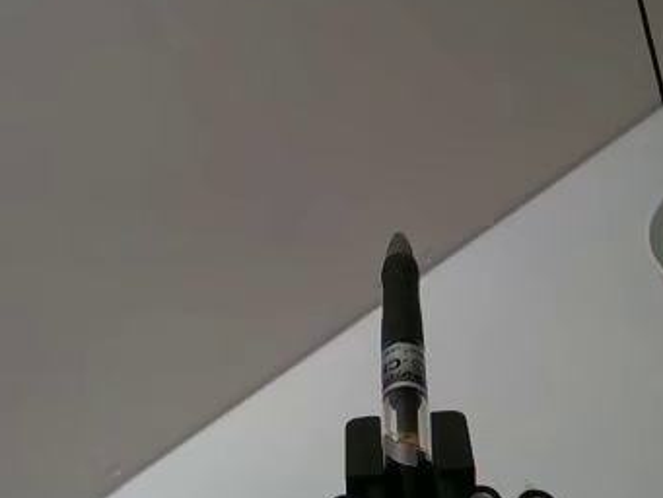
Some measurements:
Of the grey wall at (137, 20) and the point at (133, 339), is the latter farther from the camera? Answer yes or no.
Yes
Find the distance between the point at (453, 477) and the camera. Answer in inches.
Roughly 6.5 in from the viewpoint.
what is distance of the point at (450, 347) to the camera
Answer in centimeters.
The depth is 43.3 cm.
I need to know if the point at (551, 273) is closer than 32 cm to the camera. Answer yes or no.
No
